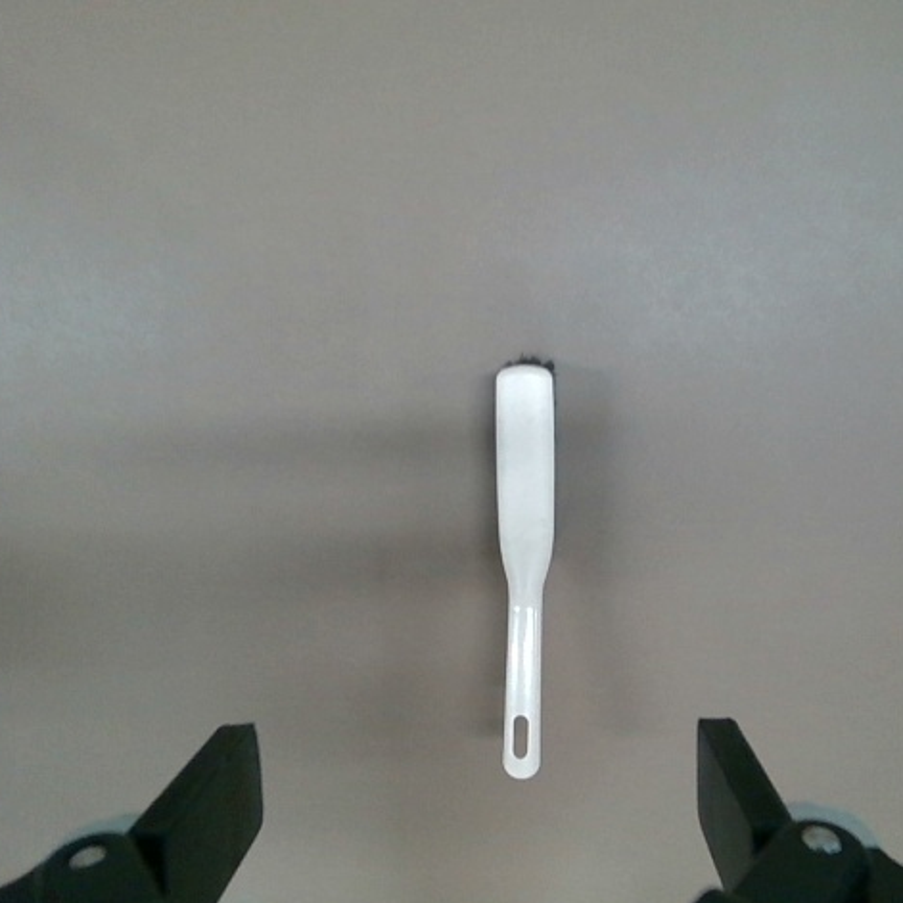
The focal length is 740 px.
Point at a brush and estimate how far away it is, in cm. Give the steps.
Position in the image: (526, 482)
Endpoints: (525, 365), (525, 779)
Span in pixels = 779 - 365 = 414 px
Physical span ≈ 29.1 cm
Distance from the camera = focal length * physical span / span in pixels = 740 * 29.1 / 414 = 52.0 cm
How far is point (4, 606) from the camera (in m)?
0.61
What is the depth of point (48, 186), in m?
0.55
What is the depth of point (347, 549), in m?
0.58
